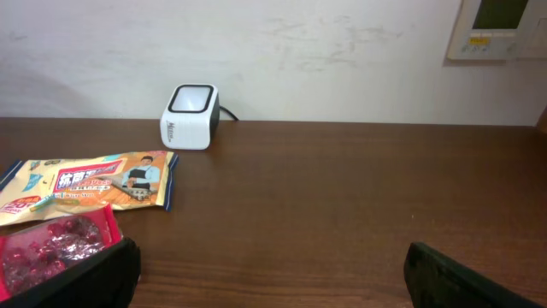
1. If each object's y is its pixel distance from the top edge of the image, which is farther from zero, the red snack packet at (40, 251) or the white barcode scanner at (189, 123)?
the red snack packet
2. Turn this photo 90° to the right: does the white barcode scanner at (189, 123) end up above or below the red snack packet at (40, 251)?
below
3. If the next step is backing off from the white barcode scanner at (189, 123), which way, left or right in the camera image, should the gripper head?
right
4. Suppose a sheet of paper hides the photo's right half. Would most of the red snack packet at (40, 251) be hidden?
no
